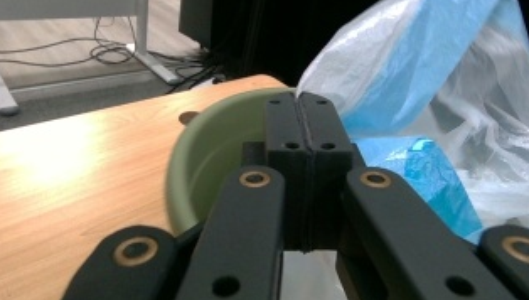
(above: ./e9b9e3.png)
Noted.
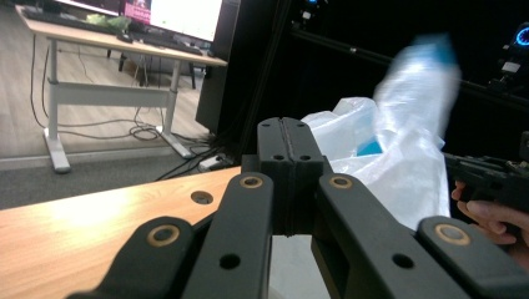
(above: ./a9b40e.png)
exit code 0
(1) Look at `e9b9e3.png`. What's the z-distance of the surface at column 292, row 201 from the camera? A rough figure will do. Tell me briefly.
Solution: 9 cm, roughly.
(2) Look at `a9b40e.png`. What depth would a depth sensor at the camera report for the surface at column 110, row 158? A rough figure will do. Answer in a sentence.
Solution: The surface at column 110, row 158 sits about 172 cm away.
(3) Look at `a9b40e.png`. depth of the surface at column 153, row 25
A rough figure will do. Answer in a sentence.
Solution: I'd estimate 170 cm.
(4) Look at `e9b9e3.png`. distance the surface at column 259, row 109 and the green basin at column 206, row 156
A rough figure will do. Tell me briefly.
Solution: Around 6 cm, point to point.
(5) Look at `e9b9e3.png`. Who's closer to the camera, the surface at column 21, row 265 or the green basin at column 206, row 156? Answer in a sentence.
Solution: The green basin at column 206, row 156 is closer.
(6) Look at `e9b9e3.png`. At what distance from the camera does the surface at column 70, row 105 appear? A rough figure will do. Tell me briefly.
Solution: 164 cm from the camera.
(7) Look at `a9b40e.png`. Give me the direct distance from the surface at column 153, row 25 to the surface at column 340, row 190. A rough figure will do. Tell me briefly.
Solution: Roughly 195 cm in a straight line.
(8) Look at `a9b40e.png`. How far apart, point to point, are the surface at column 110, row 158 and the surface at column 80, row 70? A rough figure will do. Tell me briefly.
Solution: Roughly 187 cm.
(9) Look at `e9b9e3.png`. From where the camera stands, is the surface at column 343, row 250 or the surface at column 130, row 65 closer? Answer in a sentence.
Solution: It's the surface at column 343, row 250.
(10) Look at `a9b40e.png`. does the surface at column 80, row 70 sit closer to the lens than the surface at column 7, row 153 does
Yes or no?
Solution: No
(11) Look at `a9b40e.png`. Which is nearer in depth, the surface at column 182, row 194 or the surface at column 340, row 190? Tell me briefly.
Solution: Should be the surface at column 340, row 190.
